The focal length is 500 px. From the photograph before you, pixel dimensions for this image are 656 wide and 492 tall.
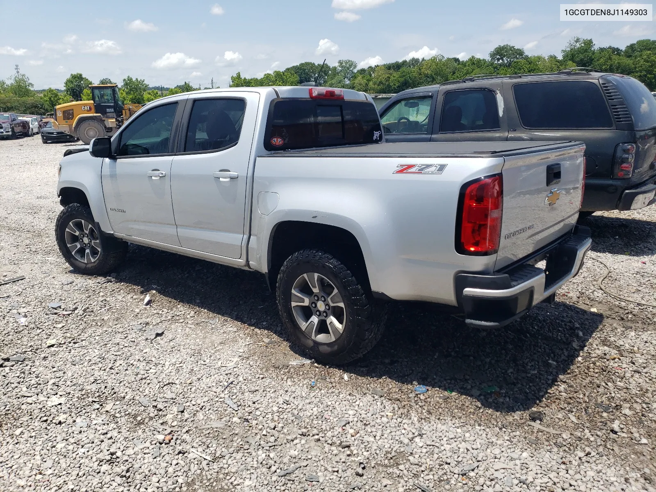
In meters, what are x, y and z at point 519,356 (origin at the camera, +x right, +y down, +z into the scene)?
(1.44, 0.84, 3.80)

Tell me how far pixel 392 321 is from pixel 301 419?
1.54m

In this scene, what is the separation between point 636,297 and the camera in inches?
189

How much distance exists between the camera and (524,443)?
2863 millimetres

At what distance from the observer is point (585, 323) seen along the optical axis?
4.31 metres

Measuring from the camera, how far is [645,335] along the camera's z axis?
4.05 metres

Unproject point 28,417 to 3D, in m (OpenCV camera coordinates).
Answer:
(-1.91, 1.09, 3.21)

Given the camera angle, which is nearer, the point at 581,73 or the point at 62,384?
the point at 62,384

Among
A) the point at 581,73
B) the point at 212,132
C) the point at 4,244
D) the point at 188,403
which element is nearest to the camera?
the point at 188,403

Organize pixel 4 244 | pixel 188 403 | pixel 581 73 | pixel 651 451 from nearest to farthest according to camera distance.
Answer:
pixel 651 451
pixel 188 403
pixel 581 73
pixel 4 244

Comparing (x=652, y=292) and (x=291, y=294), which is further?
(x=652, y=292)

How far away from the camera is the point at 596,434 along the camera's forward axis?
115 inches

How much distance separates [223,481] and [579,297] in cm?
378

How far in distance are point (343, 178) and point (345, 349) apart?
1.19 metres

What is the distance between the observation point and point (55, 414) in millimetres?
3234

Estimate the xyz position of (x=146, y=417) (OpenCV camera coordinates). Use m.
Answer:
(-1.15, 1.09, 3.20)

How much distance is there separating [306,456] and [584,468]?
1.47m

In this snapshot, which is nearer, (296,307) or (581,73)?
(296,307)

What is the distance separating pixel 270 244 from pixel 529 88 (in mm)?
4538

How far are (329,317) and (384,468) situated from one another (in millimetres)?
1188

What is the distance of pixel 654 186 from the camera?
20.4 ft

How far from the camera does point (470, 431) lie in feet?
9.78

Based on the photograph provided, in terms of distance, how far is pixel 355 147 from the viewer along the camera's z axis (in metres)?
4.54
